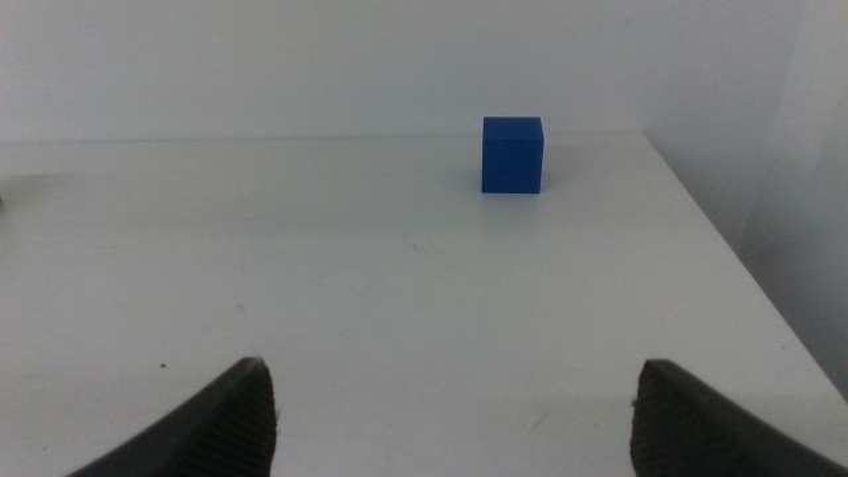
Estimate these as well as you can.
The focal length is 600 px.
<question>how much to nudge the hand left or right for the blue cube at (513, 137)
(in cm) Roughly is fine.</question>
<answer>7 cm to the right</answer>
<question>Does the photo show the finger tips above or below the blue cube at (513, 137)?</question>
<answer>below</answer>
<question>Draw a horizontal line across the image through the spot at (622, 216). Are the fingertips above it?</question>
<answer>no</answer>
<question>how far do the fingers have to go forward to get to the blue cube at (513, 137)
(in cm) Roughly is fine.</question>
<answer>39 cm</answer>
